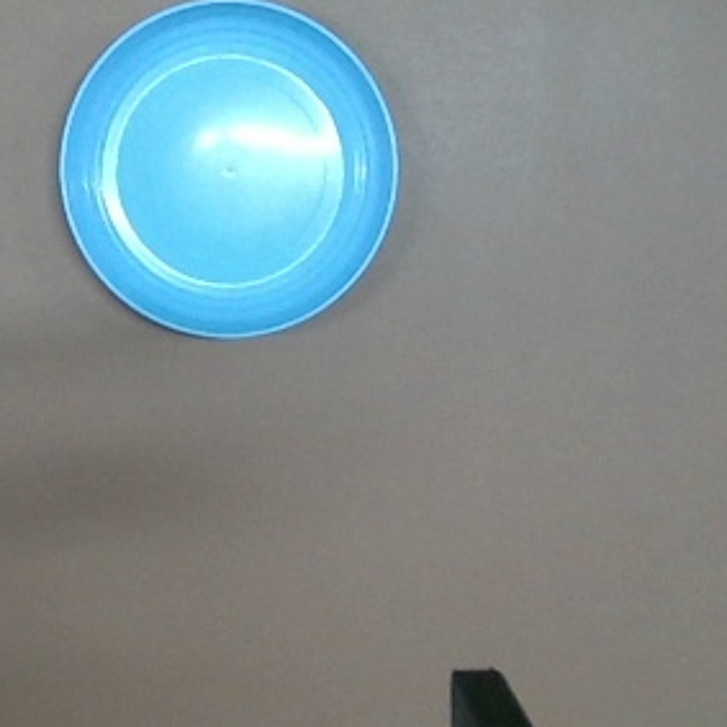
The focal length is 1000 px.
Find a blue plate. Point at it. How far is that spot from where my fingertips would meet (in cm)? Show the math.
Where the fingertips would meet: pixel (161, 687), depth: about 16.4 cm
Blue plate: pixel (229, 147), depth: about 59.9 cm
Forward = object depth - fingertip depth = 59.9 - 16.4 = 43.5 cm
Right of the fingertips: about 1.3 cm
Down from the fingertips: about -16.7 cm
Distance = sqrt(forward^2 + right^2 + down^2) = sqrt(43.5^2 + 1.3^2 + (-16.7)^2) = 46.6 cm
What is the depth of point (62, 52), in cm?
59.8
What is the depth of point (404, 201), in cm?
60.6
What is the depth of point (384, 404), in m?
0.622
